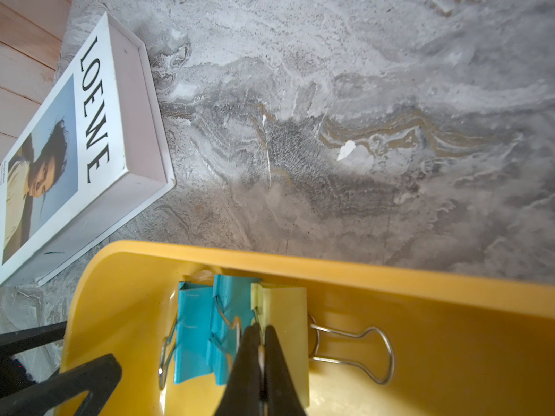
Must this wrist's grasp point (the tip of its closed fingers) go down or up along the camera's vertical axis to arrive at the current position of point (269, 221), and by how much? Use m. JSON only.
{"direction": "up", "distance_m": 0.042}

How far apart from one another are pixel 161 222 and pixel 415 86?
200 mm

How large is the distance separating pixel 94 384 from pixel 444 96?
0.735 ft

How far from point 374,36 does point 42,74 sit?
1.907 feet

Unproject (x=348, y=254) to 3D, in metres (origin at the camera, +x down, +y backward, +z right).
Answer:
(0.024, -0.130, 0.038)

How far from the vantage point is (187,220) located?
184mm

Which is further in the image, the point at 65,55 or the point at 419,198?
the point at 65,55

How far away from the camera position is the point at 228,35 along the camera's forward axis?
0.621ft

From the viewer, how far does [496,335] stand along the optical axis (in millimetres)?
100

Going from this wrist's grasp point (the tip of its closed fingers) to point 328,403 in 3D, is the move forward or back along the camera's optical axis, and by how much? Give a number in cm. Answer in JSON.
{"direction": "forward", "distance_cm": 2.7}

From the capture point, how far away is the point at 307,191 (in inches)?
5.68

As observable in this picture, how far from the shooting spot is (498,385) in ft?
0.32

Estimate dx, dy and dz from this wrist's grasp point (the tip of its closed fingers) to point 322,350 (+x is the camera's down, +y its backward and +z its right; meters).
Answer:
(0.021, -0.031, 0.030)

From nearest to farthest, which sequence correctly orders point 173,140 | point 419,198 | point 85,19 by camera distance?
1. point 419,198
2. point 173,140
3. point 85,19

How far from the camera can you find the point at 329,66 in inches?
5.84

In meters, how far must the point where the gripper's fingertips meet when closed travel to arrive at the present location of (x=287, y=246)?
0.06

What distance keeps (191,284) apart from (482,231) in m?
0.15

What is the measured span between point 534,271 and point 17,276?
42.4 cm

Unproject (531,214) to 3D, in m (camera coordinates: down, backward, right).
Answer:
(0.003, -0.103, 0.103)

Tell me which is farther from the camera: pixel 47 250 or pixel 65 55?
pixel 65 55

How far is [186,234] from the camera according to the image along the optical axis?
183mm

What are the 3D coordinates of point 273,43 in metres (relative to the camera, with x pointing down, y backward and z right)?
(-0.112, -0.169, -0.003)

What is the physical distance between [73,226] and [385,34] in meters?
0.28

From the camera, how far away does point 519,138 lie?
10.7cm

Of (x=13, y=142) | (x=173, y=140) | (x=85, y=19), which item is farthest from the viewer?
(x=13, y=142)

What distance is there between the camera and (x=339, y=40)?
0.15 m

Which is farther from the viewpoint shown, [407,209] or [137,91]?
[137,91]
